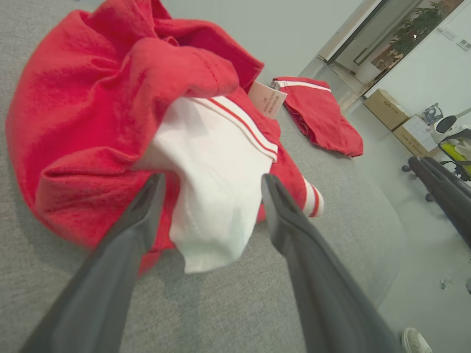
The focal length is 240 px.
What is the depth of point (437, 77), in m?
2.83
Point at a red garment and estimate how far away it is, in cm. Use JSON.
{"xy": [311, 103], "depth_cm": 41.5}
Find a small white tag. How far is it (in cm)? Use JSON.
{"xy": [267, 98], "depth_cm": 20.9}
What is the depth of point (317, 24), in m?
0.94
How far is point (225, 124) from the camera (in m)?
0.15
